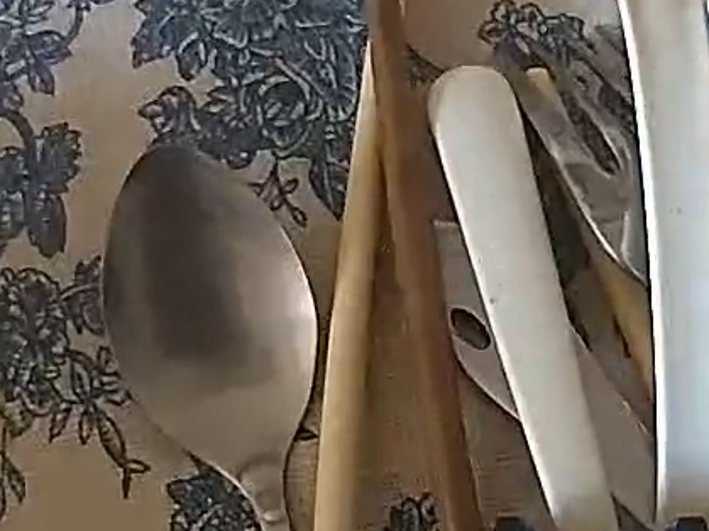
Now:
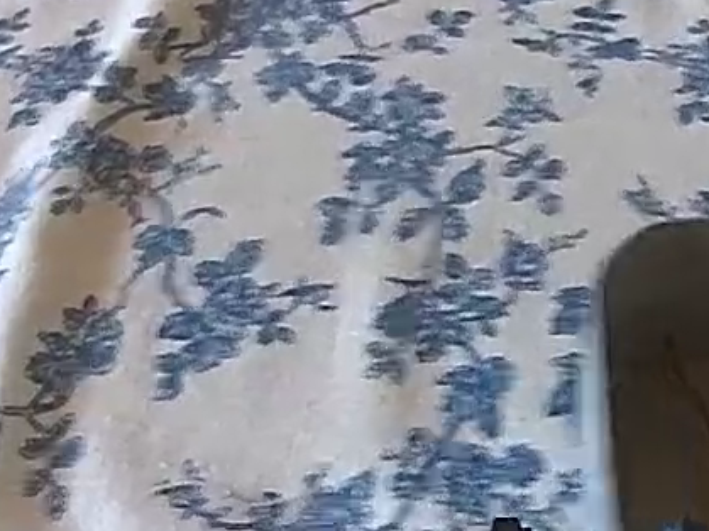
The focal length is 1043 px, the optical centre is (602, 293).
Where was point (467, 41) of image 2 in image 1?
out of view
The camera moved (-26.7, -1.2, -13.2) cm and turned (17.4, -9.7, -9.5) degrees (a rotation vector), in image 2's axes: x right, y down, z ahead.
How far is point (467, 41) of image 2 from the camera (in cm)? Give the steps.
Match in image 1: out of view, so can't triangulate
Depth by eye ≈ 35.7 cm
